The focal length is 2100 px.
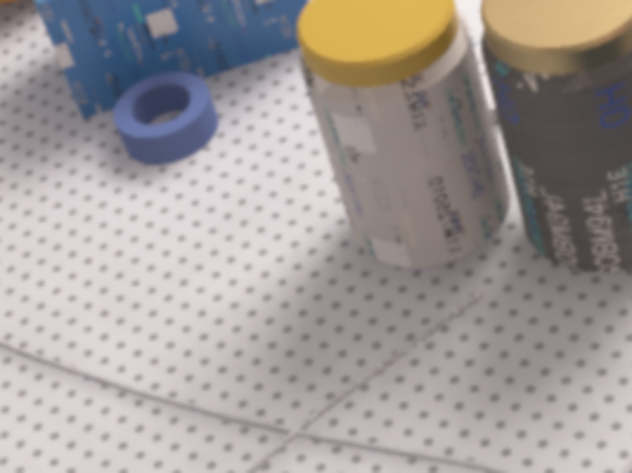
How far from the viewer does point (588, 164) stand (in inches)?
35.10

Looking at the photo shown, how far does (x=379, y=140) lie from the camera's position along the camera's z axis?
91.5 cm

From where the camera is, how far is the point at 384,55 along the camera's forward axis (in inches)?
35.04

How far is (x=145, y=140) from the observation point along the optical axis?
1.066 m

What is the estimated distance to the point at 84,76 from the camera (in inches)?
43.34

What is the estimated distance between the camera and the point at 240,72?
1.116 meters

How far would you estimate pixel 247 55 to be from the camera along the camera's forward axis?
1114 millimetres
